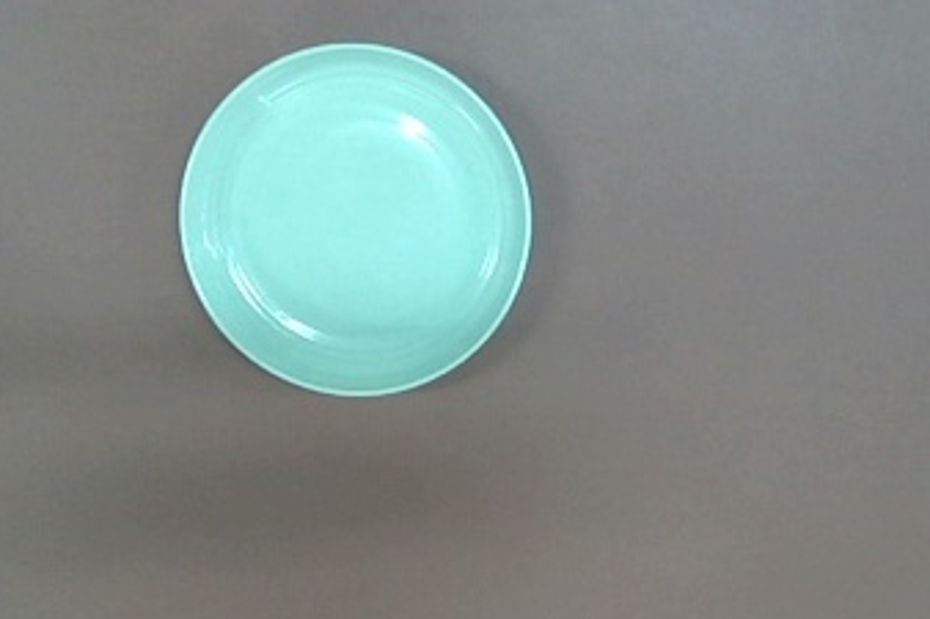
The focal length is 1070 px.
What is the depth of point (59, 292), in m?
0.64
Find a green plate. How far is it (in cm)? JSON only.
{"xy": [359, 207], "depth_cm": 61.7}
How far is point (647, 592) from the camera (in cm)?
65.5
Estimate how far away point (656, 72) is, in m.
0.60
